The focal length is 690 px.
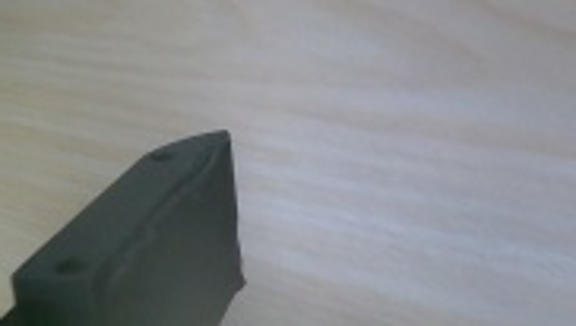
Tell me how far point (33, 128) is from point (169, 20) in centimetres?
4.0

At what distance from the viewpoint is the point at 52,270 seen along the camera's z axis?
0.07 meters

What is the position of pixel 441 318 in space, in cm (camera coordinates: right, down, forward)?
(2.8, 2.8, 12.4)

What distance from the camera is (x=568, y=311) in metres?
0.12

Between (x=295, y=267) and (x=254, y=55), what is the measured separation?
0.05 metres

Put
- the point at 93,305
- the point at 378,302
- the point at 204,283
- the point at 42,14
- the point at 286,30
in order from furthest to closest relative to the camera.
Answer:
the point at 42,14 → the point at 286,30 → the point at 378,302 → the point at 204,283 → the point at 93,305

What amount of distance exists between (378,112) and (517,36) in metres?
0.03

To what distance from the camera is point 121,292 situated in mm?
72

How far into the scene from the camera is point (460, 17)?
0.15 metres

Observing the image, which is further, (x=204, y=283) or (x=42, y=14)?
(x=42, y=14)

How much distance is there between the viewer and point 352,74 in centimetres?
15.2

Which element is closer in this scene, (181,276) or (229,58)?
(181,276)

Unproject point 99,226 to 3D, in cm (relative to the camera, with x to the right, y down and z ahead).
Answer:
(-1.9, 0.6, 7.8)

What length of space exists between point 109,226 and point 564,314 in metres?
0.08

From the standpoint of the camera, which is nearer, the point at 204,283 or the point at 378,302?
the point at 204,283

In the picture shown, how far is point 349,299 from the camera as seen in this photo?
13.2 cm

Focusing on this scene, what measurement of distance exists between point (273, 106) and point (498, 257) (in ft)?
0.20

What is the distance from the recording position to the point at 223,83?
162 mm

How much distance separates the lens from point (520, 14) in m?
0.14

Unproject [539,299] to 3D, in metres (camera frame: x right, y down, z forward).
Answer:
(0.045, 0.025, 0.119)

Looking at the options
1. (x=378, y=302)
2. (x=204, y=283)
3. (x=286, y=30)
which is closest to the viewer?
(x=204, y=283)

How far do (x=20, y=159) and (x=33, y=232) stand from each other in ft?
0.06

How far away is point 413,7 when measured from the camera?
15.3cm
